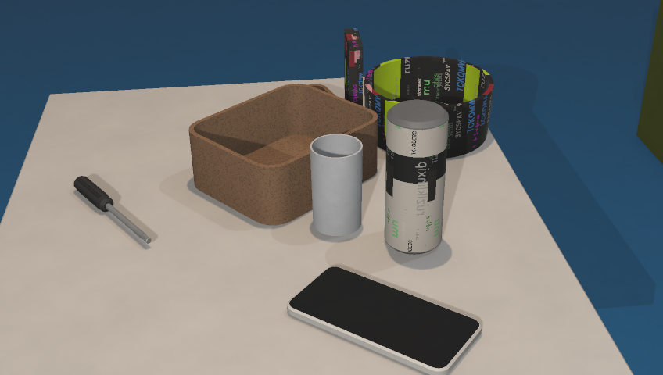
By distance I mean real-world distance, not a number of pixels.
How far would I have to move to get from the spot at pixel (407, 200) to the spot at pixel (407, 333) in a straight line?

13 cm.

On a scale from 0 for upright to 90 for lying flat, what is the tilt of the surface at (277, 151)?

90 deg.

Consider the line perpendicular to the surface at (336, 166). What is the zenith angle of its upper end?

89 deg.

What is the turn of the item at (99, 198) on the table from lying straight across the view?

51 deg.

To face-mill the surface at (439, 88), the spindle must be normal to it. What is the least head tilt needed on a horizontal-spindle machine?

3 deg.

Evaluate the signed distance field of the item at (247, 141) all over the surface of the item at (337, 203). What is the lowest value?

1 cm.

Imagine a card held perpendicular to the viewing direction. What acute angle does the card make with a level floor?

60 deg.

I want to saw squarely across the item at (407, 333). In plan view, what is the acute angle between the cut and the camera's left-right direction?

55 deg.

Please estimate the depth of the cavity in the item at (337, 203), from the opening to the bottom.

8 cm.

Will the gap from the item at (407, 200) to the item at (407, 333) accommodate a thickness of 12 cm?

No.

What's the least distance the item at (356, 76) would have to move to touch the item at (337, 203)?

20 cm.

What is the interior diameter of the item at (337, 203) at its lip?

5 cm.

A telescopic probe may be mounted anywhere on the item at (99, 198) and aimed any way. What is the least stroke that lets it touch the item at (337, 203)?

15 cm.

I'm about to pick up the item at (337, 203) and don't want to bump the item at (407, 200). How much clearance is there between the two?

3 cm.

